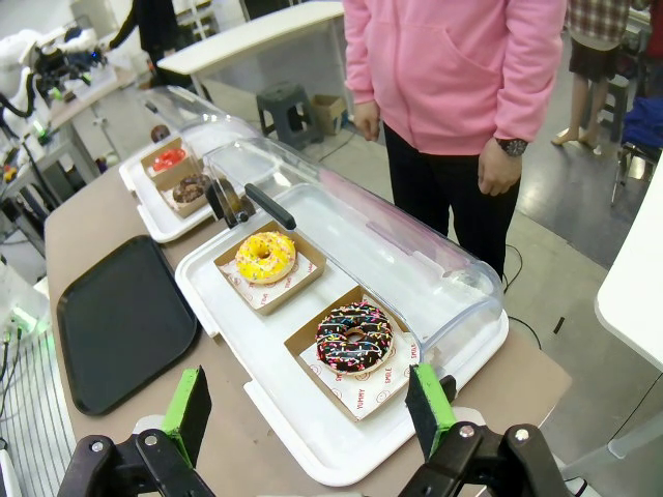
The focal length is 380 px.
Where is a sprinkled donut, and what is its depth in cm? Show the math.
Location: (354, 340)
Edges: (318, 357), (388, 319)
Apparent size = sqrt((388 - 318)**2 + (357 - 319)**2) = 80 px
Real size ~ 9.7 cm
Distance = focal length * real size / apparent size = 380 * 9.7 / 80 = 46.1 cm
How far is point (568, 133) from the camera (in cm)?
204.8
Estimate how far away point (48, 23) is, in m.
2.94
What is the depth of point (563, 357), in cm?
122.0
